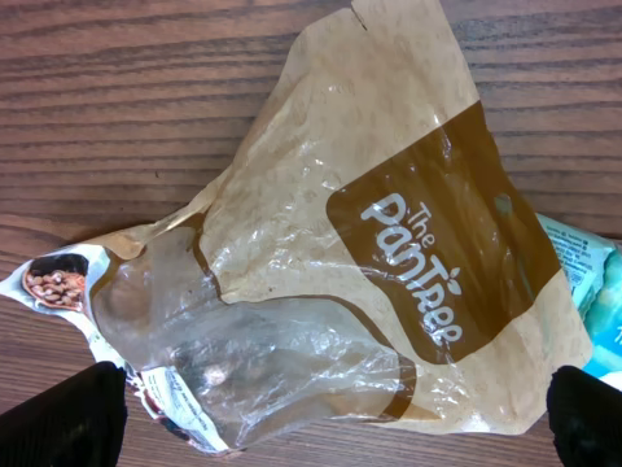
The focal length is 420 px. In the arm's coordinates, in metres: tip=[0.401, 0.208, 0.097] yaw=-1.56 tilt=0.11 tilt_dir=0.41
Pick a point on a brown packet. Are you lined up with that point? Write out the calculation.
Brown packet: pixel (346, 291)
Spot straight below the gripper: (353, 292)
Offset right in the picture ≈ -0.002 m
Offset up in the picture ≈ -0.001 m
Picture right, in the arm's axes = (cos(yaw), sin(yaw)) = (cos(-1.56), sin(-1.56)) = (0.011, -1.000)
Picture up, in the arm's axes = (-sin(yaw), cos(yaw)) = (1.000, 0.011)
Move = offset right · picture right + offset up · picture up = -0.002 · (0.011, -1.000) + (-0.001) · (1.000, 0.011) = (-0.001, 0.002) m
New position = tip + move = (0.401, 0.208) + (-0.001, 0.002) = (0.400, 0.210) m
Distance to move = √((-0.001)² + 0.002²) = 0.002 m
Lined up (within 0.02 m)? 0.002 < 0.02, so yes
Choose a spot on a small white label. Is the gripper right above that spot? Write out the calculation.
Small white label: pixel (167, 391)
Spot straight below the gripper: (353, 292)
Offset right in the picture ≈ -0.084 m
Offset up in the picture ≈ -0.065 m
Picture right, in the arm's axes = (cos(yaw), sin(yaw)) = (cos(-1.56), sin(-1.56)) = (0.011, -1.000)
Picture up, in the arm's axes = (-sin(yaw), cos(yaw)) = (1.000, 0.011)
Move = offset right · picture right + offset up · picture up = -0.084 · (0.011, -1.000) + (-0.065) · (1.000, 0.011) = (-0.066, 0.083) m
New position = tip + move = (0.401, 0.208) + (-0.066, 0.083) = (0.335, 0.291) m
Distance to move = √((-0.066)² + 0.083²) = 0.106 m
Lined up (within 0.02 m)? 0.106 ≥ 0.02, so no
